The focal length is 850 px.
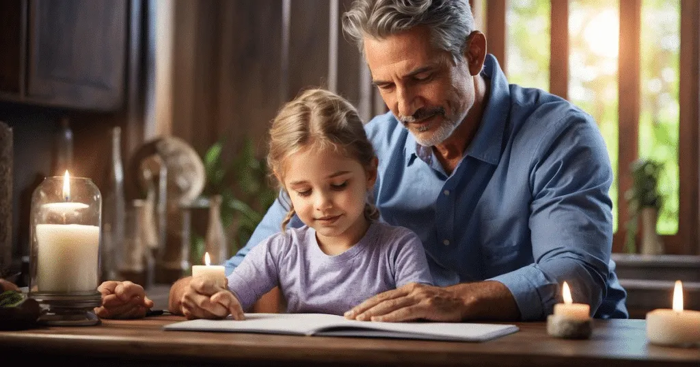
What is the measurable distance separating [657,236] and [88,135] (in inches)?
107

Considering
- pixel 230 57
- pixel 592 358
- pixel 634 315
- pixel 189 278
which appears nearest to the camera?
pixel 592 358

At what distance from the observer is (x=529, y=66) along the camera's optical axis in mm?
4414

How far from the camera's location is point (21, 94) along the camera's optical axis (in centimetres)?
291

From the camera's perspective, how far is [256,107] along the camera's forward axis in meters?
4.22

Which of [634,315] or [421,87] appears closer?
[421,87]

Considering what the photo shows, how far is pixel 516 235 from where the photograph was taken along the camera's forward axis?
198cm

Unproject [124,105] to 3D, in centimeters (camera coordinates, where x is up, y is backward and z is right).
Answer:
(34, -366, -97)

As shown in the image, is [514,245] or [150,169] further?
[150,169]

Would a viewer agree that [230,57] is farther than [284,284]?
Yes

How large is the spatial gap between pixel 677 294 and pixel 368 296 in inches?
25.6

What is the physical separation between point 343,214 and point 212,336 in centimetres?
55

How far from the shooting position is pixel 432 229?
2.07 m

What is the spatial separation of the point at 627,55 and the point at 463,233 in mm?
2644

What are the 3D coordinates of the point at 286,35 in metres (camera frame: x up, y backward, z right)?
(0.73, -4.22, -0.31)

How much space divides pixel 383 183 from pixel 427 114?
257 millimetres

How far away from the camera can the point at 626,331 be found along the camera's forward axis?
1.37 m

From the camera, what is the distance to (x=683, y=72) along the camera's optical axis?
426 centimetres

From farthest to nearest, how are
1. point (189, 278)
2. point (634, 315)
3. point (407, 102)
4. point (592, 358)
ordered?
point (634, 315)
point (407, 102)
point (189, 278)
point (592, 358)

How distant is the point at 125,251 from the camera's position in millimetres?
3443

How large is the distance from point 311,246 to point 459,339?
0.68 metres

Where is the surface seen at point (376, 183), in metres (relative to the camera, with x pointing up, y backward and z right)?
(0.00, -2.18, 0.07)

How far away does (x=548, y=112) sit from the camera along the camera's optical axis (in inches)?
80.4
